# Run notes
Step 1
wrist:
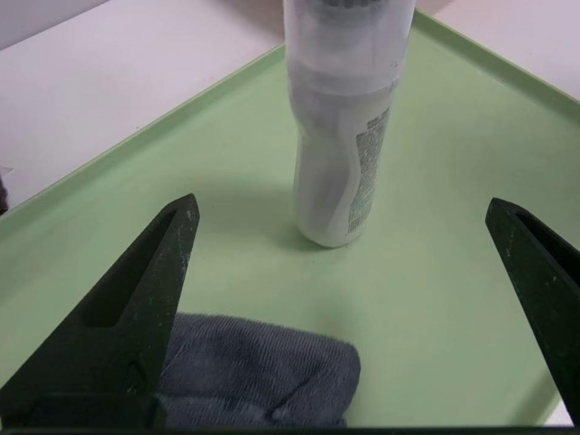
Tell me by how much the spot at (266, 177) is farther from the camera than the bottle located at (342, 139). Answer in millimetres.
The camera's distance to the spot at (266, 177) is greater than its distance to the bottle located at (342, 139) by 109 mm.
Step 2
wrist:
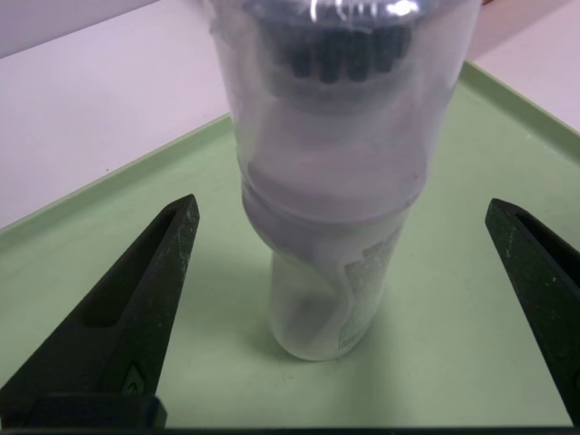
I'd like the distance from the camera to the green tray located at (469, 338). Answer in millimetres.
Relative to the camera, the green tray located at (469, 338) sits at a depth of 169 mm.
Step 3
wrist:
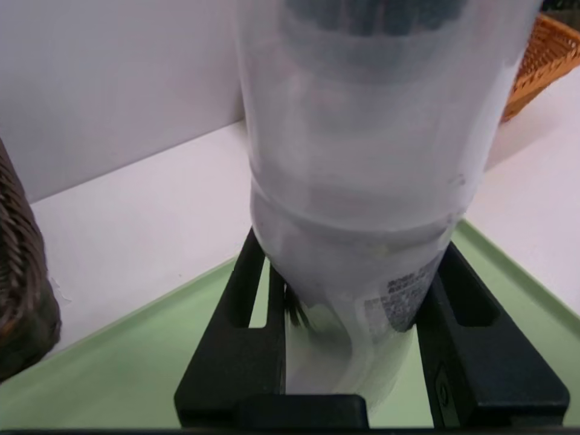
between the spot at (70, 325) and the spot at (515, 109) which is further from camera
Ranking the spot at (70, 325) and the spot at (515, 109) by depth, the farther comes out as the spot at (515, 109).
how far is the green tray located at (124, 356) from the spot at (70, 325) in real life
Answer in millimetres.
The direct distance between the spot at (70, 325) and the green tray located at (124, 356) works out to 55 mm.
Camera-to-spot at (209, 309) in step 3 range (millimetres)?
The picture puts the spot at (209, 309) in step 3 at a depth of 302 mm.
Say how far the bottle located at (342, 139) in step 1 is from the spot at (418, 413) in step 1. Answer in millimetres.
In the real scene, the bottle located at (342, 139) in step 1 and the spot at (418, 413) in step 1 are separated by 134 mm, point to point.
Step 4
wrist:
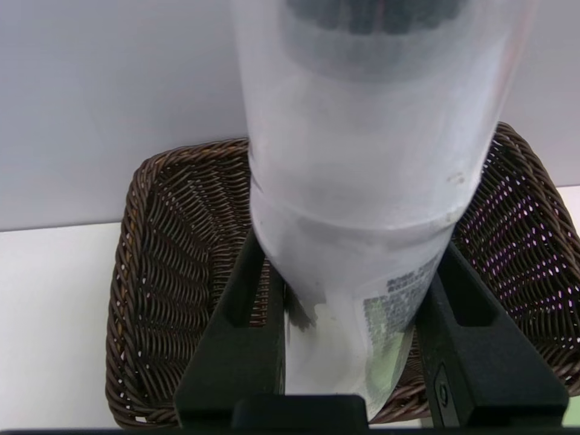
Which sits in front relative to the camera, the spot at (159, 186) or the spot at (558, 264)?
Of the spot at (159, 186) and the spot at (558, 264), the one in front from the camera's view is the spot at (558, 264).
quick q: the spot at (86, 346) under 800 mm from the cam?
Yes.
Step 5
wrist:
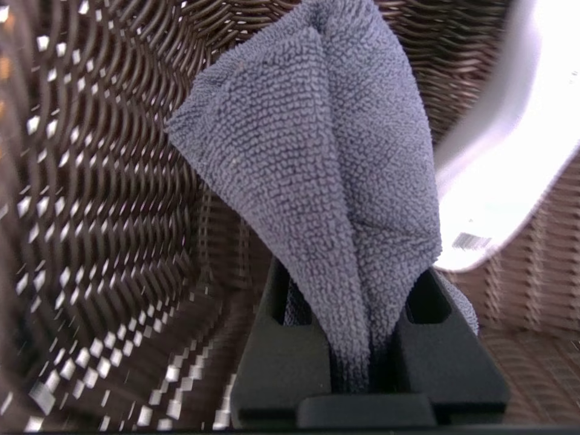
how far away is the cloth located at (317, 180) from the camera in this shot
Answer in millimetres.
The distance from the camera to the cloth located at (317, 180) is 74 mm.
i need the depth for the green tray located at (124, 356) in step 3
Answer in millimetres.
The distance between the lens and the green tray located at (124, 356) in step 3 is 282 mm.
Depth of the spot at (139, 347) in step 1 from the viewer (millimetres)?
From the lens, the spot at (139, 347) in step 1 is about 80 mm away.
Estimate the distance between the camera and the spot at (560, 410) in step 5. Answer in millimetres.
The distance between the lens and the spot at (560, 410) in step 5 is 147 mm.
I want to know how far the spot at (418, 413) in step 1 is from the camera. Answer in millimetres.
The scene depth at the spot at (418, 413) in step 1 is 180 mm.
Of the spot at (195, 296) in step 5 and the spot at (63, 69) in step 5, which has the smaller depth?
When the spot at (195, 296) in step 5 and the spot at (63, 69) in step 5 are compared by distance to the camera, the closer is the spot at (63, 69) in step 5.
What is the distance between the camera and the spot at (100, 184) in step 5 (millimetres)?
The spot at (100, 184) in step 5 appears at a camera distance of 137 mm.
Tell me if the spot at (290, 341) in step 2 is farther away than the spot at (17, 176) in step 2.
No.
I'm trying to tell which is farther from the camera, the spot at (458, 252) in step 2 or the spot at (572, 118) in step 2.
Ranking the spot at (458, 252) in step 2 and the spot at (572, 118) in step 2 by depth, the farther comes out as the spot at (572, 118) in step 2.
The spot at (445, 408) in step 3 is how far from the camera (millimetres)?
From the lens, the spot at (445, 408) in step 3 is about 98 mm away.
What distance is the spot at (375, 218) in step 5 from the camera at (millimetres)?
The spot at (375, 218) in step 5 is at a depth of 78 mm.
